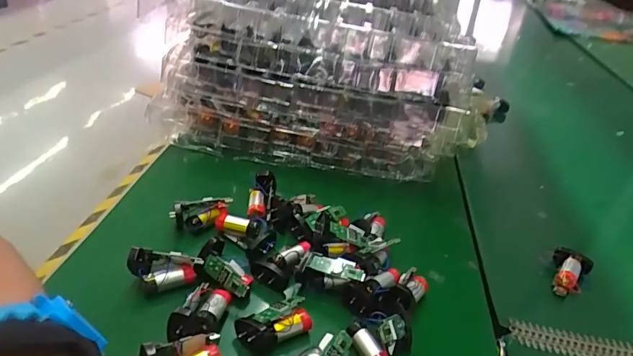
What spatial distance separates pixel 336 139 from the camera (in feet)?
1.576

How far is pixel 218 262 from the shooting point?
34.3 centimetres

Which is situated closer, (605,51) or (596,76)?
(596,76)

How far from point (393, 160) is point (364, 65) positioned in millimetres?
120

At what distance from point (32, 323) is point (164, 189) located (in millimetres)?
327

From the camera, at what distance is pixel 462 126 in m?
0.457

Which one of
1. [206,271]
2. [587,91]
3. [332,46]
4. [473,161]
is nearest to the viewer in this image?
[206,271]

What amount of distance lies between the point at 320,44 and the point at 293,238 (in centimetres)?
18.1

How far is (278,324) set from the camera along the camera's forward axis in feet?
1.029

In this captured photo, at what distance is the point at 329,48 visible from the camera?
420 millimetres

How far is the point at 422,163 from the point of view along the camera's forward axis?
503mm

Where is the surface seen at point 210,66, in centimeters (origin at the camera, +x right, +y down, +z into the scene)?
(-10.5, -11.1, 44.9)

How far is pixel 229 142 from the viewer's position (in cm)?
50.7

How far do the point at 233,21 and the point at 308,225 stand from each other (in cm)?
21.8

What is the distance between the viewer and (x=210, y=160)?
1.685ft

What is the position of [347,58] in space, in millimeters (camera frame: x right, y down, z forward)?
(29, -114, 426)

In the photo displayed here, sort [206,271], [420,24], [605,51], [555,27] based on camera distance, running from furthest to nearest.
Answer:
[555,27] > [605,51] > [420,24] > [206,271]

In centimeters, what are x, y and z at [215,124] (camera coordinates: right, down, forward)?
(-11.1, -5.9, 49.7)

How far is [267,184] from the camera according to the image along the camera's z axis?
44.3 centimetres

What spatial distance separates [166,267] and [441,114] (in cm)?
29.5

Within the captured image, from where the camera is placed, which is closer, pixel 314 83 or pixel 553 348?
pixel 553 348

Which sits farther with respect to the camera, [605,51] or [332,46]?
[605,51]

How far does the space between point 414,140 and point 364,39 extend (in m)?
0.120
